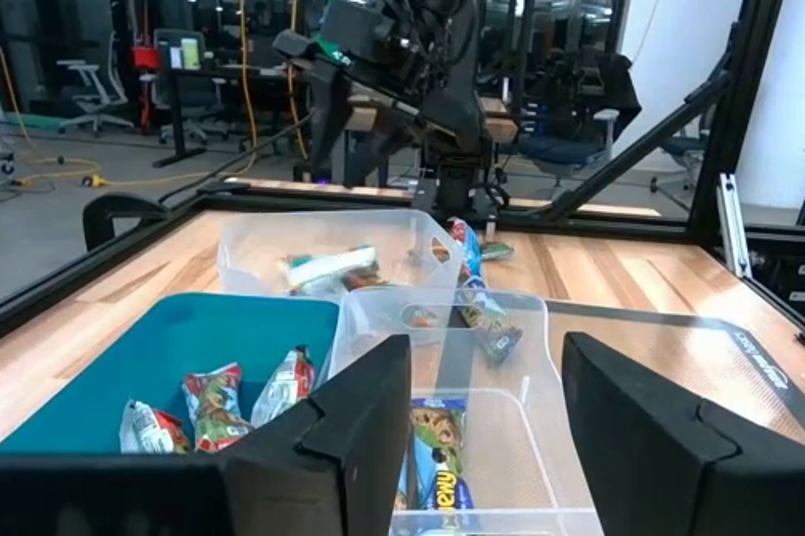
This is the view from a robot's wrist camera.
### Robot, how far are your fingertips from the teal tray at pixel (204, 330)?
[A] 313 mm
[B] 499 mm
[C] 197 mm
A

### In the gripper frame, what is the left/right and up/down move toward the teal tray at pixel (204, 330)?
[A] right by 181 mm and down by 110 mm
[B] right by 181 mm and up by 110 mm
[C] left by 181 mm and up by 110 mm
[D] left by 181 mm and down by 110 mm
D

